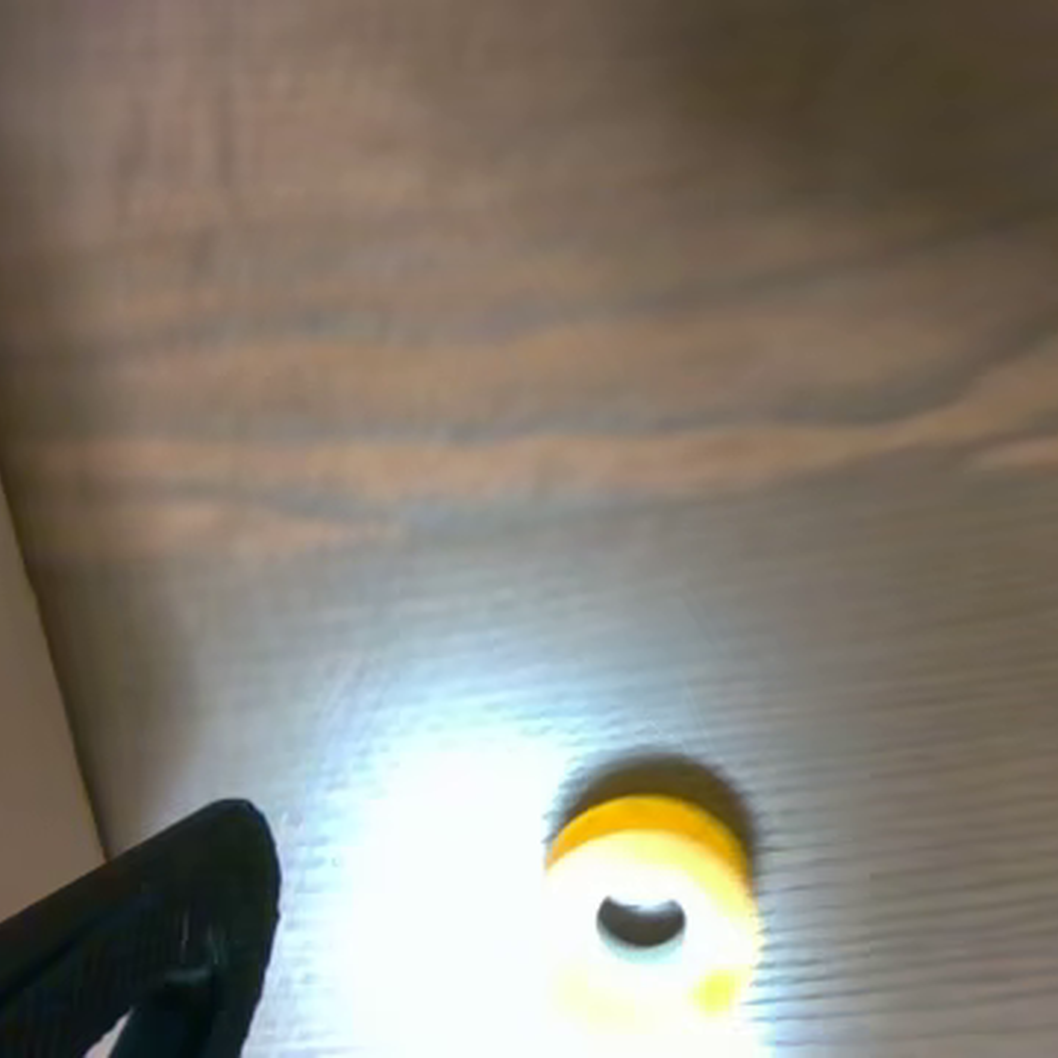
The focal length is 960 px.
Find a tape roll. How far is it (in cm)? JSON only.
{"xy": [645, 853], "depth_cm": 22.5}
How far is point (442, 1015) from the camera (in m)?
0.246
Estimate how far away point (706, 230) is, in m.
0.224
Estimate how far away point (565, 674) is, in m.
0.236
